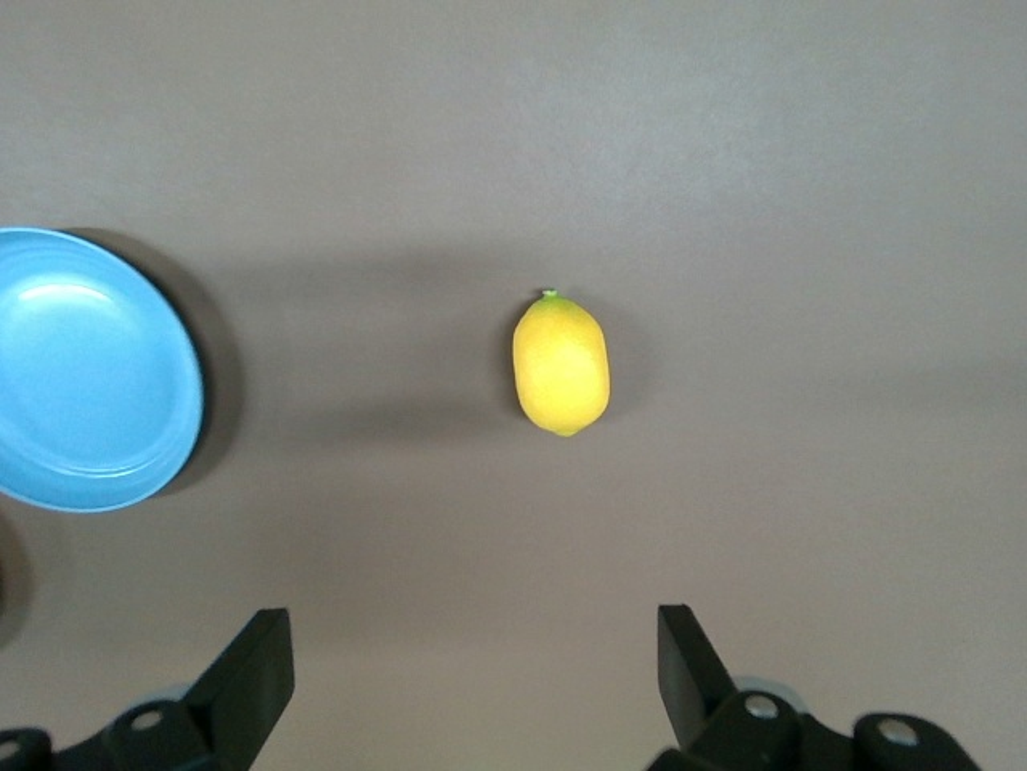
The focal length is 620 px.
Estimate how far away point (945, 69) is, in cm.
36.3
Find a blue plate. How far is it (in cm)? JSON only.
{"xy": [90, 368], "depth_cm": 42.3}
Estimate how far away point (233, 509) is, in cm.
46.2
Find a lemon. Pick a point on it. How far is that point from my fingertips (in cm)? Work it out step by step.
Where the fingertips would meet: at (476, 614), depth: about 16.4 cm
Lemon: at (559, 362), depth: about 36.5 cm
Ahead = object depth - fingertip depth = 36.5 - 16.4 = 20.1 cm
Right of the fingertips: about 3.5 cm
Down from the fingertips: about -7.5 cm
Distance = sqrt(ahead^2 + right^2 + down^2) = sqrt(20.1^2 + 3.5^2 + (-7.5)^2) = 21.7 cm
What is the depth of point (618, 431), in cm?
43.6
